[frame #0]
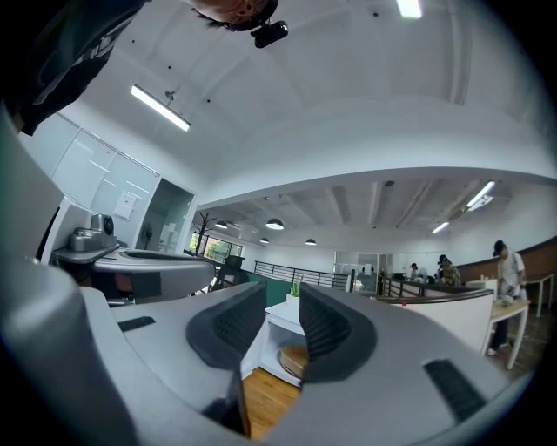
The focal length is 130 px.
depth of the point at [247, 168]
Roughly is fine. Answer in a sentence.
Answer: In camera coordinates, the point at [247, 168] has a depth of 2.3 m.
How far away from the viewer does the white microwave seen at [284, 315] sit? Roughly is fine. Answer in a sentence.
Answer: Relative to the camera, the white microwave seen at [284, 315] sits at a depth of 0.4 m.
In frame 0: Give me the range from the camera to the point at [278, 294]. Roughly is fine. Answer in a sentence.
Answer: The z-distance from the camera to the point at [278, 294] is 1.2 m.
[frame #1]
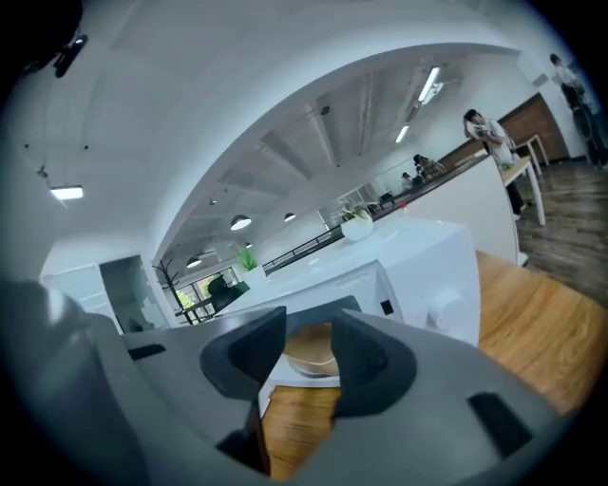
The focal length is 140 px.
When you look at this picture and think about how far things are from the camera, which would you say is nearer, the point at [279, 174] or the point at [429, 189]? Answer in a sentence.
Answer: Looking at the point at [279, 174] and the point at [429, 189], what sits nearer the lens is the point at [429, 189].
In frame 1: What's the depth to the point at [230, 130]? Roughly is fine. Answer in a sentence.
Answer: The point at [230, 130] lies at roughly 1.0 m from the camera.
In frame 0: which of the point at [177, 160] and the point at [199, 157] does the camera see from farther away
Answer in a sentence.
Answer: In terms of distance to the camera, between the point at [177, 160] and the point at [199, 157] the larger belongs to the point at [199, 157].
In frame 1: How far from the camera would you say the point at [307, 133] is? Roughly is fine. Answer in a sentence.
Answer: Seen from the camera, the point at [307, 133] lies at a depth of 3.2 m.
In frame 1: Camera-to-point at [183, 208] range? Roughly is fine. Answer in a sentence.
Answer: From where the picture was taken, the point at [183, 208] is about 1.5 m away.
